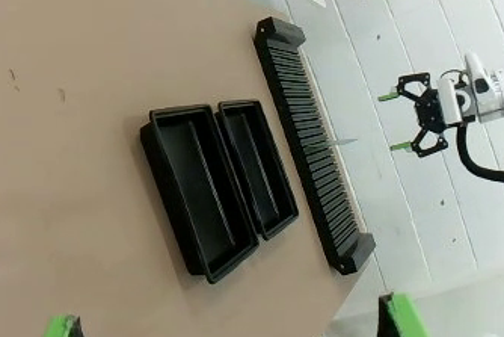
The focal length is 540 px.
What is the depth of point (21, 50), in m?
0.44
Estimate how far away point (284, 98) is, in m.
0.96
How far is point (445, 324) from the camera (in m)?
2.05
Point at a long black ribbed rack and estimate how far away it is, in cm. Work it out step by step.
Location: (347, 247)
Opposite edges: (272, 19), (357, 269)
Size in pixels = sqrt((357 - 272)^2 + (269 - 19)^2) = 264 px
Actual size ≈ 47.9 cm
Depth = focal length * actual size / size in pixels = 540 * 47.9 / 264 = 98.0 cm
